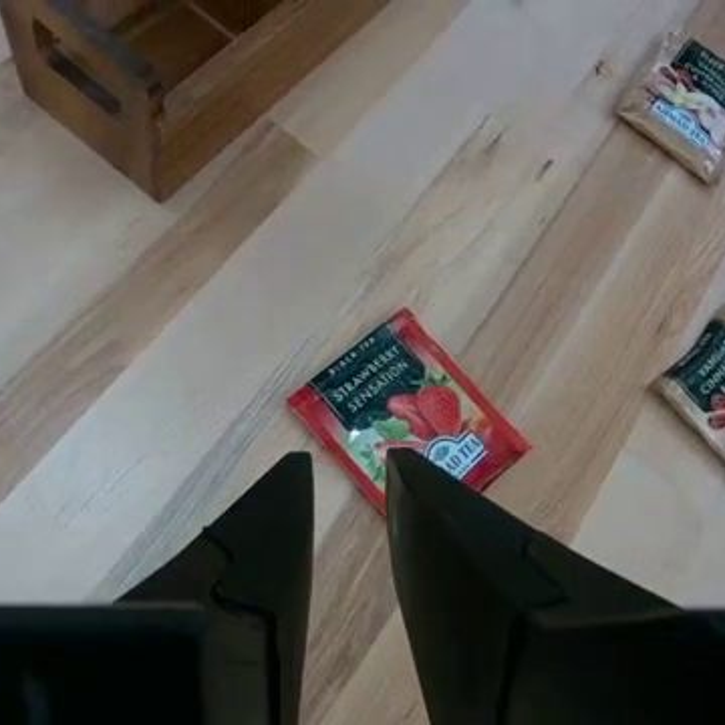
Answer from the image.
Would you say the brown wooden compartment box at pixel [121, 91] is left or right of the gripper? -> Left
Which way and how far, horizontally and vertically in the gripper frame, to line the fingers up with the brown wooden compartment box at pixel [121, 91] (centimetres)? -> Left by 7.0 centimetres, up by 6.9 centimetres
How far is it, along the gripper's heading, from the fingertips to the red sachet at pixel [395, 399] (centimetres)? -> ~13.9 centimetres
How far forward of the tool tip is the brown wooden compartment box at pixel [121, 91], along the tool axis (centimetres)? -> ~14.5 centimetres
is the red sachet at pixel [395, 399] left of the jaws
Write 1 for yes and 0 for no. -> 0
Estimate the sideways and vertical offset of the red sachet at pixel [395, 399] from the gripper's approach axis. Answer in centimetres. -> Right by 2.9 centimetres, down by 4.3 centimetres
